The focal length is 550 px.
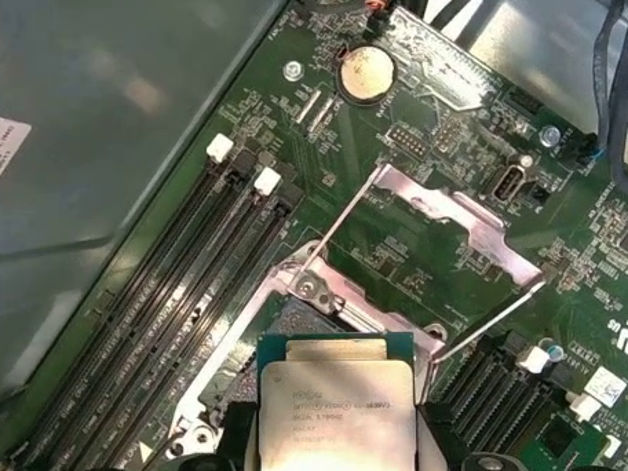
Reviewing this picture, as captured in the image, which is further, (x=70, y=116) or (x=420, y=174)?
(x=420, y=174)

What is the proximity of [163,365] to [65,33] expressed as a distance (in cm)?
14.6

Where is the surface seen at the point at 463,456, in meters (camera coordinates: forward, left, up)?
(0.118, -0.032, -0.047)

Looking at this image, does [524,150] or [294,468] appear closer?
[294,468]

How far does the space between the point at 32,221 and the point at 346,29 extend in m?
0.133

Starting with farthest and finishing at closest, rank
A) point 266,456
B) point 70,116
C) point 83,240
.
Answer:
1. point 83,240
2. point 266,456
3. point 70,116

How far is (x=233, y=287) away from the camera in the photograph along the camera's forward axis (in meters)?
0.210

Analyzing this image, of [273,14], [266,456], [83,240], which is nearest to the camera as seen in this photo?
[266,456]

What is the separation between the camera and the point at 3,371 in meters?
0.200

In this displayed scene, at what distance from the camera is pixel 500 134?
8.17 inches

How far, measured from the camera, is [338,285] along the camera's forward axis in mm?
201

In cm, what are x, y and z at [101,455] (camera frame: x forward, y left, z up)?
(21.5, 8.3, -8.6)

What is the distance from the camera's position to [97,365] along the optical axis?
0.698 feet

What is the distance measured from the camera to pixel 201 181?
20.4 cm

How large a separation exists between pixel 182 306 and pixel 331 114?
0.304 feet

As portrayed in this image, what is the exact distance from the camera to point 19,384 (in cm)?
21.4

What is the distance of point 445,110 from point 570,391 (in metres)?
0.118

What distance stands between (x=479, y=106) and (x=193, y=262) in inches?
4.90

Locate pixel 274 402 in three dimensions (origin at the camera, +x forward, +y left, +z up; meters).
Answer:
(0.154, 0.011, -0.046)

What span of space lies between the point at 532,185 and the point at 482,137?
0.085 feet

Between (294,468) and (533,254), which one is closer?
(294,468)

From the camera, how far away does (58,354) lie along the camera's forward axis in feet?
0.698

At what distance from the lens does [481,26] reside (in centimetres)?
21.9
